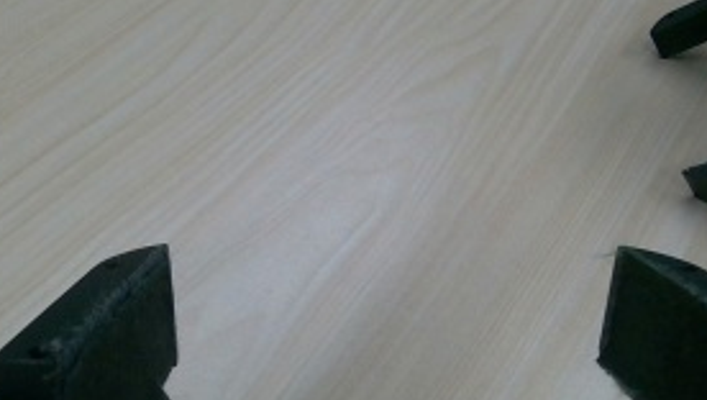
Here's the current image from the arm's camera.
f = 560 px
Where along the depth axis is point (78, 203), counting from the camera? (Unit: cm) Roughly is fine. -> ~25 cm.
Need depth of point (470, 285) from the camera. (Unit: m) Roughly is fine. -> ~0.24 m.
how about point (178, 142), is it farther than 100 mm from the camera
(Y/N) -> Y.
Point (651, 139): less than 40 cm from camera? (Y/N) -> Y.
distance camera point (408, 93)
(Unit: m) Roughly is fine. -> ~0.30 m.
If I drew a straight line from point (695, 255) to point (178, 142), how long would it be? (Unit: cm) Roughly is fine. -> ~25 cm.
